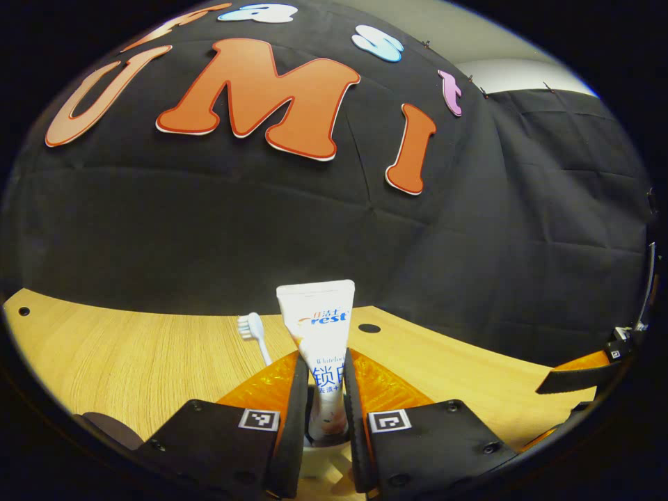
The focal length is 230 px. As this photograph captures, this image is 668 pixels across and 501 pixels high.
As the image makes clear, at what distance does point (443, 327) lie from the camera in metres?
0.754

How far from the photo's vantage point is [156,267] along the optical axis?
0.332m

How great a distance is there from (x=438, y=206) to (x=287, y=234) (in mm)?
505

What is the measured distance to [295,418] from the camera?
0.064 metres

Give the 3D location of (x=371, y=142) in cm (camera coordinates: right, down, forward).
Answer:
(9.4, -30.0, 48.5)

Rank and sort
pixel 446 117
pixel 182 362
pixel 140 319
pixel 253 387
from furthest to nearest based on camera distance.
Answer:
pixel 446 117, pixel 140 319, pixel 182 362, pixel 253 387

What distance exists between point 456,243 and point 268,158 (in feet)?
2.191

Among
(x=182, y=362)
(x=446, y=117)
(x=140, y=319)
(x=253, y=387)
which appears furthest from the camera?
(x=446, y=117)

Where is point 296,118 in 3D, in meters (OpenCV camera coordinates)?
(-0.072, -0.307, 0.378)

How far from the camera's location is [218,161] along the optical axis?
1.122ft

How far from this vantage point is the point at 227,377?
24.3 centimetres

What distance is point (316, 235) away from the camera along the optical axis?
48.8 centimetres

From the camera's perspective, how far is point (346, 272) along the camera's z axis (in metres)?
0.558

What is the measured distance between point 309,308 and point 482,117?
1196 mm

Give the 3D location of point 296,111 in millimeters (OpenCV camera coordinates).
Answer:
(-72, -325, 371)

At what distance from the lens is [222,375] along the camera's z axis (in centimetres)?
24.5

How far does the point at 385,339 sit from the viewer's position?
0.471 meters

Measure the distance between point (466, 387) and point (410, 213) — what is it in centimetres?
52.3

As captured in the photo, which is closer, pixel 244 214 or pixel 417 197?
pixel 244 214

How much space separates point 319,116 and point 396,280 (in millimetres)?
553

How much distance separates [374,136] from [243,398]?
588mm

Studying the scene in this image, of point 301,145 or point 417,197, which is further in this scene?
point 417,197

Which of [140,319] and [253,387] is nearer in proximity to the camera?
[253,387]
